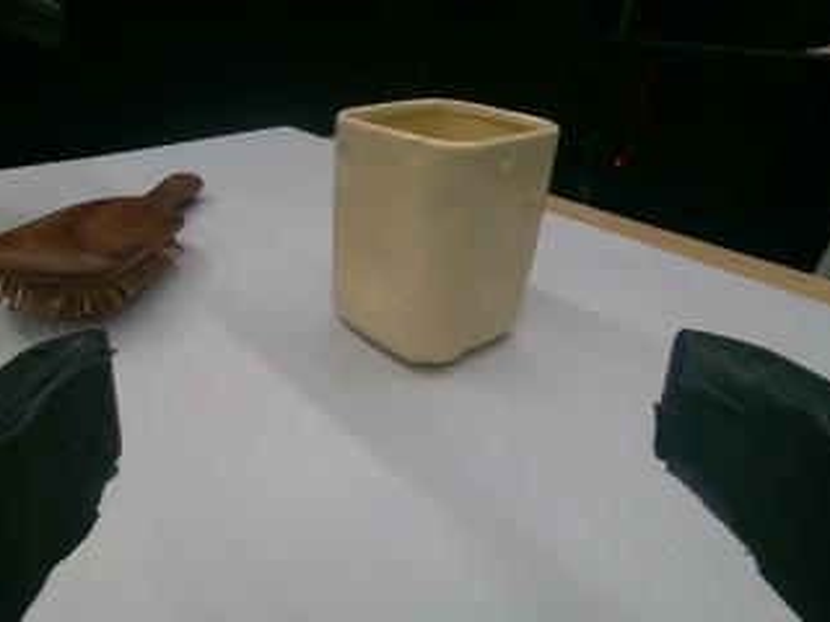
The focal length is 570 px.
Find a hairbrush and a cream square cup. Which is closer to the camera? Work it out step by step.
Hairbrush: at (79, 260), depth ≈ 26.9 cm
Cream square cup: at (444, 161), depth ≈ 21.7 cm
Comparison: 21.7 < 26.9
Closer: cream square cup
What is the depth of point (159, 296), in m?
0.331
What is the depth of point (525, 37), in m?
1.180
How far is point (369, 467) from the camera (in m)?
0.218
